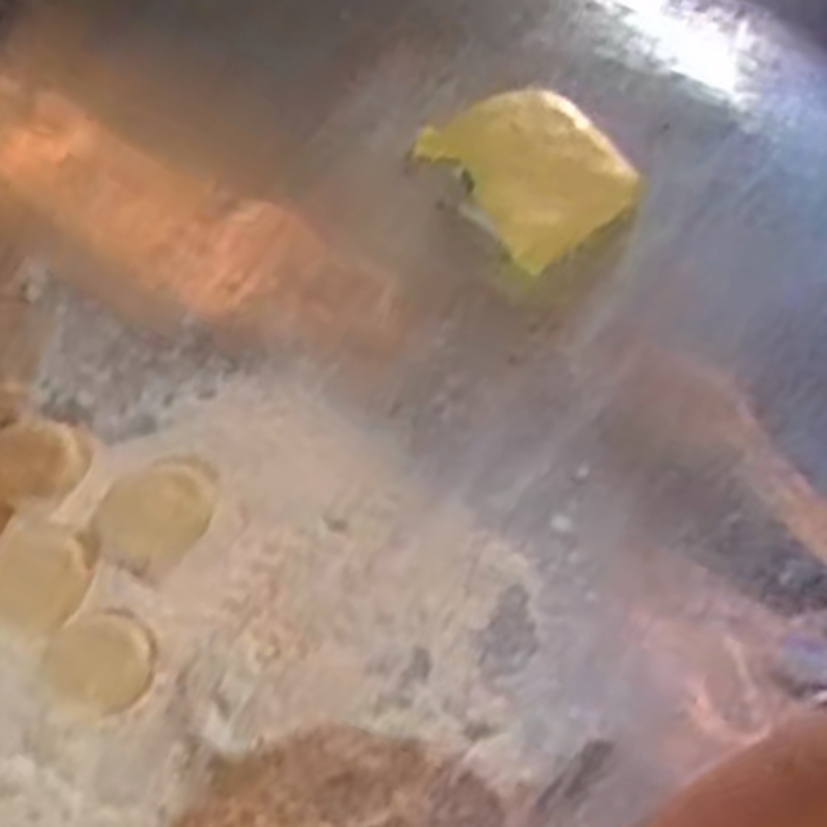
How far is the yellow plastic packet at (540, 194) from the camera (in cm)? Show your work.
Opposite edges: (471, 104), (594, 239)
True size ≈ 10.7 cm
Apparent size = √((594 - 471)² + (239 - 104)²) = 183 px
Focal length ≈ 1390 px
Distance = focal length × true size / apparent size = 1390 × 10.7 / 183 = 81.3 cm
